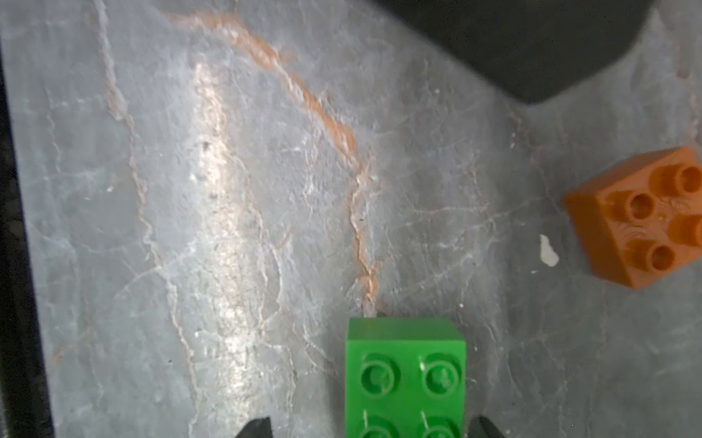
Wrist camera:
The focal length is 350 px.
Prompt: Straight-line distance, the green brick seen at (404,386) to the point at (478,382)? Tell me briefly.
Response: Around 5.4 cm.

Prompt: camera to the point at (408,336) distance pls
Tell me briefly.
Response: 9.0 cm from the camera.

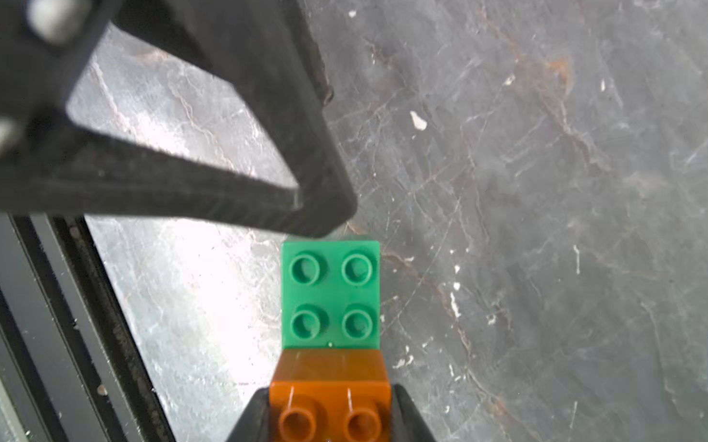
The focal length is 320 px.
Prompt: Straight-line distance, the orange brick seen at (332,430) to the point at (65,132)? Tell me briefly.
Response: Around 8.5 cm.

Prompt: camera to the point at (534,76) distance pls
Tell me briefly.
Response: 18.7 cm from the camera.

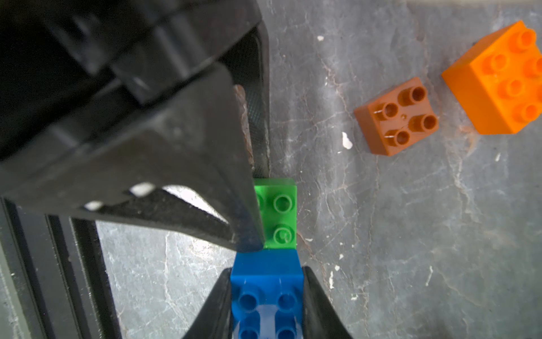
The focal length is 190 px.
Prompt: Straight-line distance, the point at (241,293) to the square blue brick seen at (267,302)? Tell me briefly.
Response: Around 1.3 cm.

Prompt: camera to the square blue brick seen at (267,302) distance pls
Tell me briefly.
Response: 8.3 cm from the camera.

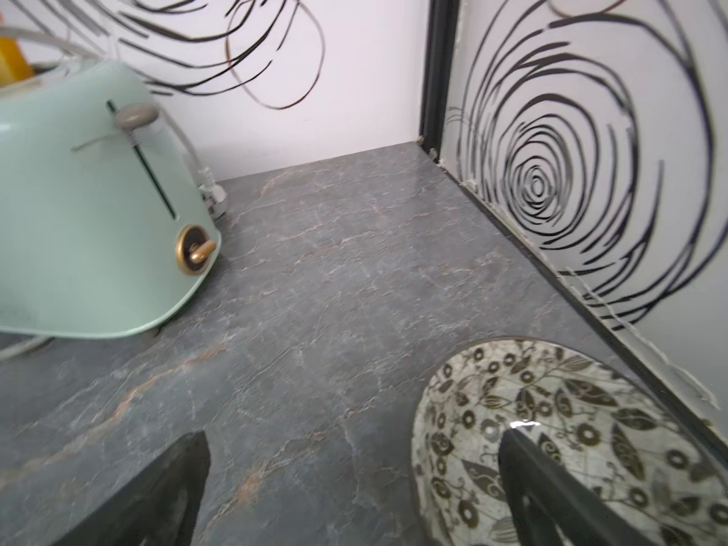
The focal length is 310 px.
Prompt: Straight-line distance, the point at (138,319) to the point at (170,102)? Tell me briefly.
Response: Around 30.1 cm.

Prompt: camera to the patterned plate seen at (585,415) distance pls
Tell me briefly.
Response: 15.4 cm from the camera.

